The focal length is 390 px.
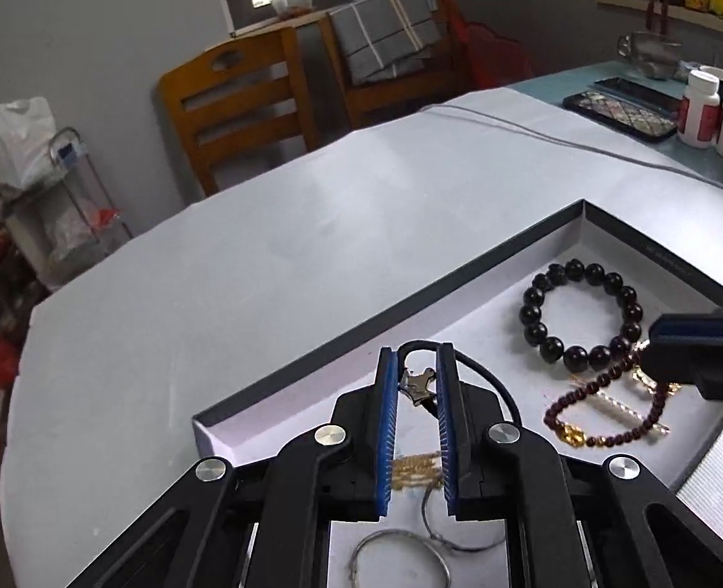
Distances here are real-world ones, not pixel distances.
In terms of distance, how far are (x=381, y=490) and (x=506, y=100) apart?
55.8cm

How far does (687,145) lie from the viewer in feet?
1.06

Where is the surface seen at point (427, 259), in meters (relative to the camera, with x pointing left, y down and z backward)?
(-0.051, -0.027, -0.300)

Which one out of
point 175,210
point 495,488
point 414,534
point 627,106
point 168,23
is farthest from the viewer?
point 175,210

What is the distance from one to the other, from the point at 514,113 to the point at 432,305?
36.4 centimetres

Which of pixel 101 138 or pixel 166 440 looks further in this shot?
pixel 101 138

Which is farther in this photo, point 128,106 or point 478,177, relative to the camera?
point 128,106

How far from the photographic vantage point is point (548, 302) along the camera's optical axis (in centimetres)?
23.6

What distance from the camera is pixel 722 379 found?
2.86 inches

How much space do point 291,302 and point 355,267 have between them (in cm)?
5.8

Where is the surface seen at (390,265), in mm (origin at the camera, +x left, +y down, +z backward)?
(-23, -22, -305)

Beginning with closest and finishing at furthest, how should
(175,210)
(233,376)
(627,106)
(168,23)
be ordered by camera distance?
(233,376) < (627,106) < (168,23) < (175,210)

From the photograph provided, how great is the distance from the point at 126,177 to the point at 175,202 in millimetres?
191

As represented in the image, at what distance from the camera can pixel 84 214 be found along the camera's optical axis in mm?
851

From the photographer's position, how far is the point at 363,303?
0.932ft

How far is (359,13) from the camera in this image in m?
0.87

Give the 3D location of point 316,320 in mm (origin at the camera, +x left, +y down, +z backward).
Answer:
(33, 19, -284)

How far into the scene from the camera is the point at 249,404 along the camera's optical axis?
0.679 ft

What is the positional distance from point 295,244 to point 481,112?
31.6 cm

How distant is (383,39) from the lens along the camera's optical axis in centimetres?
91.6

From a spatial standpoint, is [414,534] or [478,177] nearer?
[414,534]

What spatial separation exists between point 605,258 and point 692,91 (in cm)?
28.8

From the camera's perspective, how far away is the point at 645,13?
0.56 m
